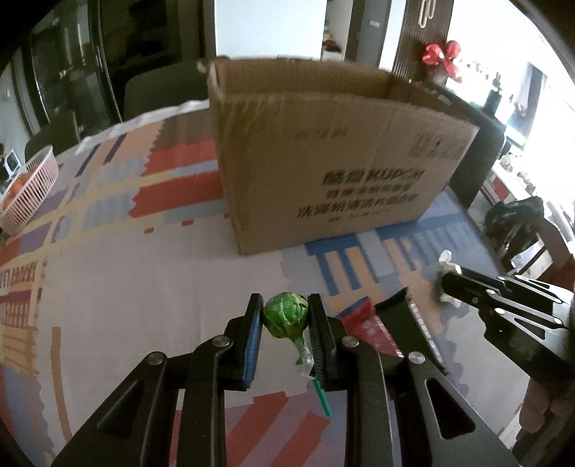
Operator: How far does the camera sit from the green lollipop @ 286,315? (Unit: m)
Robot: 0.100
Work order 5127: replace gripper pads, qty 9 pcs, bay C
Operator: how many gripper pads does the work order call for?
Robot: It calls for 9 pcs.
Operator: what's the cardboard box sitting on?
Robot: a table with a patterned cover
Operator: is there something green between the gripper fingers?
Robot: yes, there is
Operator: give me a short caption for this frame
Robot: A black gripper holds a green item over a patterned table, with another robot arm at the right.
